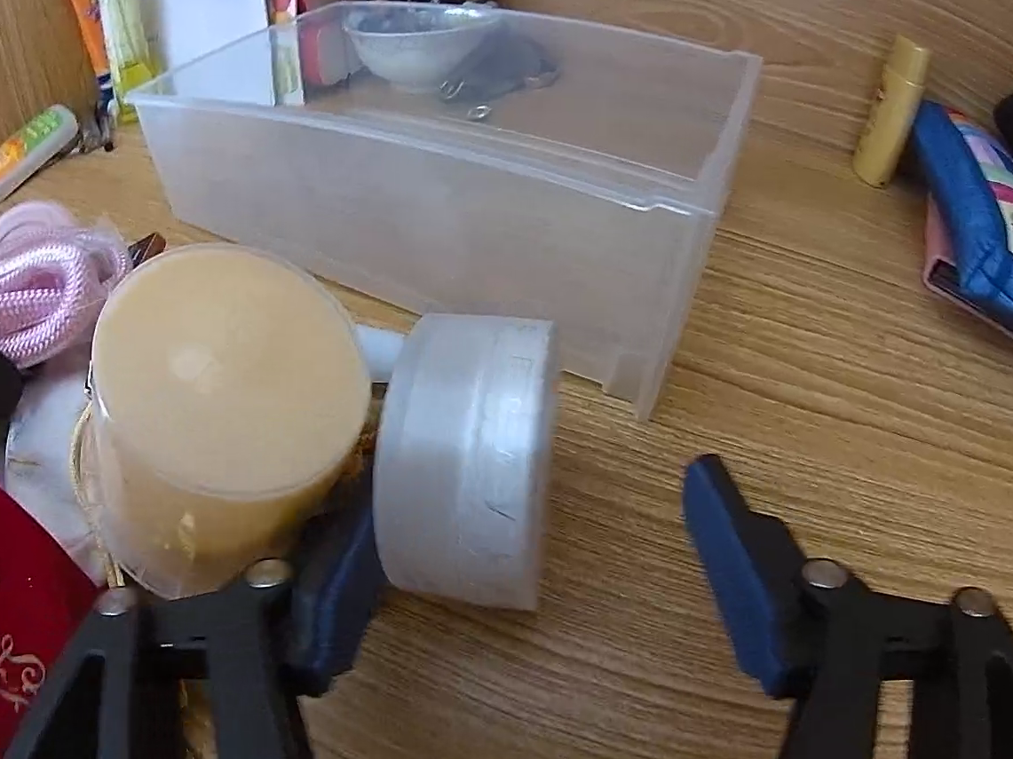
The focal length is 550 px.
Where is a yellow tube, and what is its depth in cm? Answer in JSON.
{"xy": [892, 108], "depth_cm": 26.6}
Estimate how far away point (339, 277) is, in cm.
20.5
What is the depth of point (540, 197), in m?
0.14
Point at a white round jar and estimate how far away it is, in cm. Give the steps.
Pixel: (462, 460)
Endpoints: (374, 451), (550, 466)
Apparent size = √((550 − 374)² + (466 − 451)²) = 177 px
True size ≈ 3.0 cm
Distance = focal length × true size / apparent size = 550 × 3.0 / 177 = 9.3 cm
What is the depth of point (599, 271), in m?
0.14
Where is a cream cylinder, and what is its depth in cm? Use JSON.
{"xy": [224, 397], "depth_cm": 8.3}
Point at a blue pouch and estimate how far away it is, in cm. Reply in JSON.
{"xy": [1005, 236], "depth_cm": 17.2}
